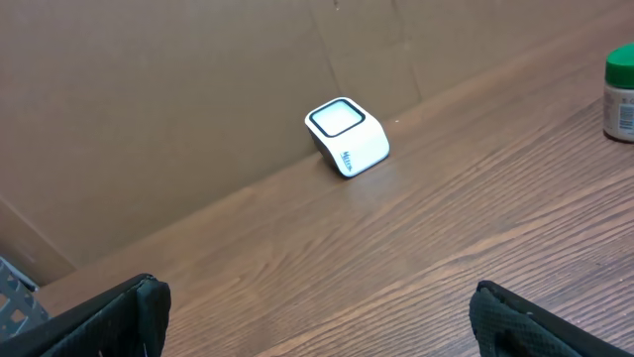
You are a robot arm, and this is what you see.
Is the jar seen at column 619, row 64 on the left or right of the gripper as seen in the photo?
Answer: right
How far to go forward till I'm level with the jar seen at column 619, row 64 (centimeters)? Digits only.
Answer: 24.9
